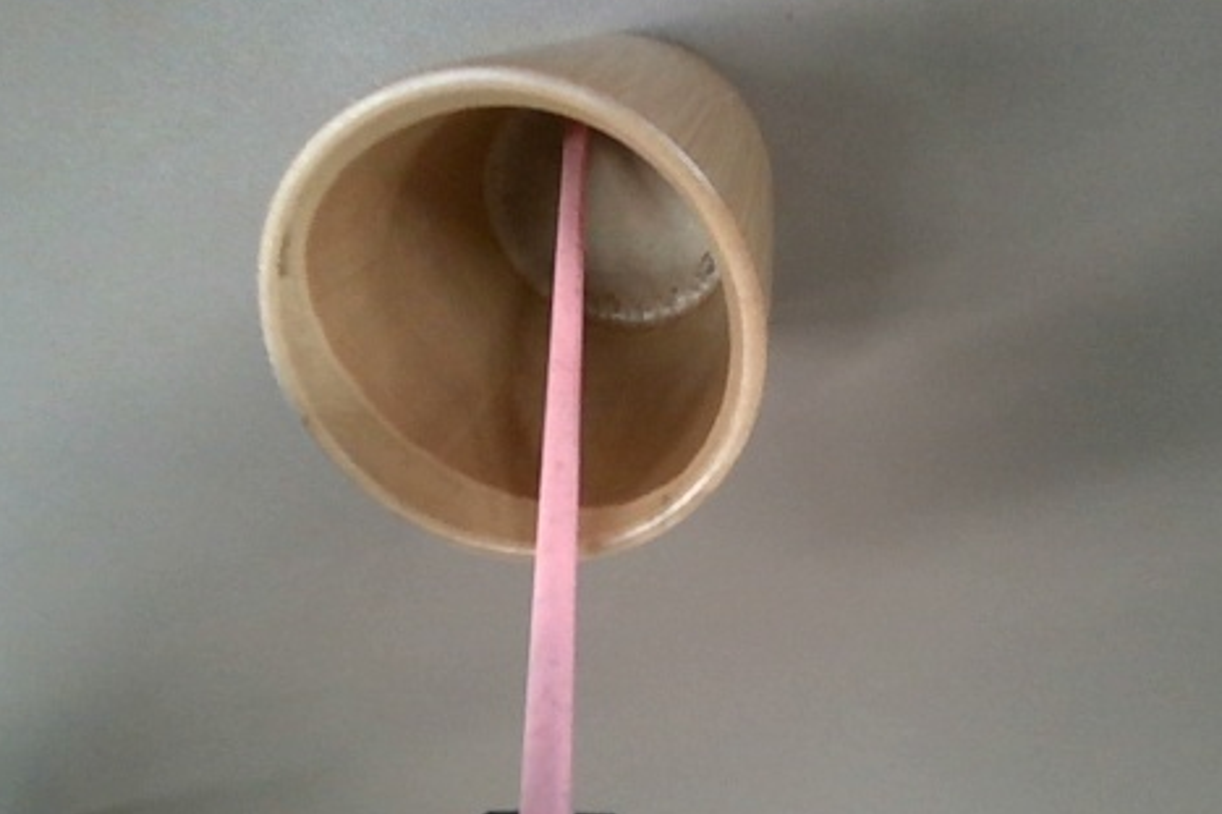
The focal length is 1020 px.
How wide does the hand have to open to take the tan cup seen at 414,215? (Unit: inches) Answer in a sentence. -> A gripper closing on the tan cup seen at 414,215 needs an opening of about 3.2 inches.
